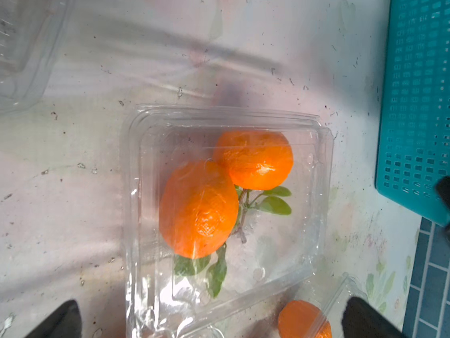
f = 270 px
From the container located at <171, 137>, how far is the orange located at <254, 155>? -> Approx. 0.067 metres.
